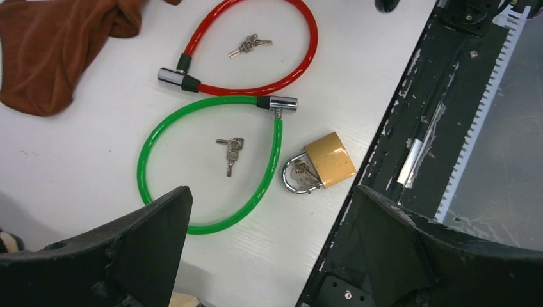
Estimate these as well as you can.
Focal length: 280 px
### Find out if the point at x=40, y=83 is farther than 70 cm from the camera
No

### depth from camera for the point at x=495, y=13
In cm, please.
The camera is 41.4 cm from the point at x=495, y=13.

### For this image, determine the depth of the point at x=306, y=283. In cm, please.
38.0 cm or so.

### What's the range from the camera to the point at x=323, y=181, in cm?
Somewhere near 38.1 cm.

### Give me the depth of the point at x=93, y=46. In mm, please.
Around 423 mm.

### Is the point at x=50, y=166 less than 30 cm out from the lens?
No

